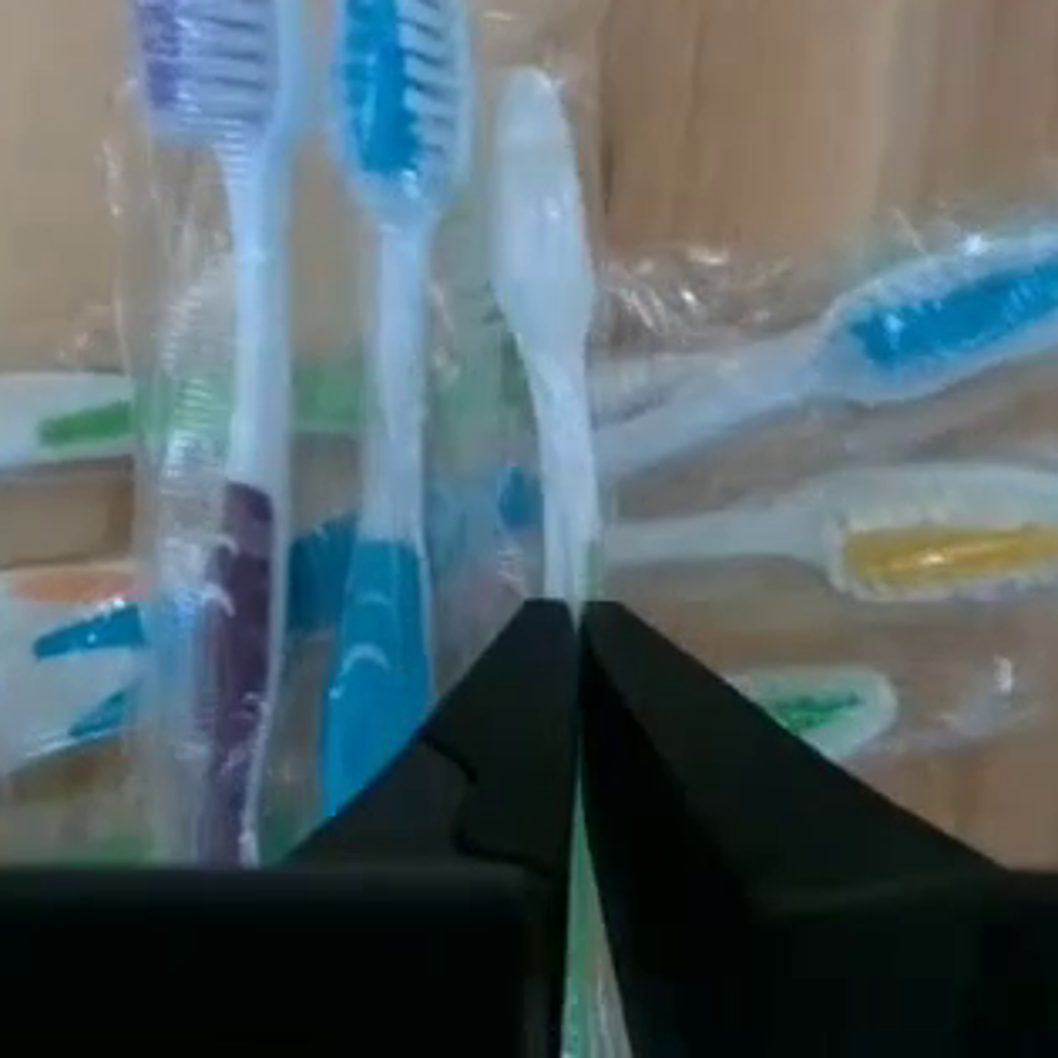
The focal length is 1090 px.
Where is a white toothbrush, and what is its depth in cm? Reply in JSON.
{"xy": [982, 307], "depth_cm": 10.5}
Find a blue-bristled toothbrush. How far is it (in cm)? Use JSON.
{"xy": [398, 38], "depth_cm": 10.4}
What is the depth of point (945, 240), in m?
0.14
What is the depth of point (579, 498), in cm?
11.9
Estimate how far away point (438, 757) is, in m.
0.07
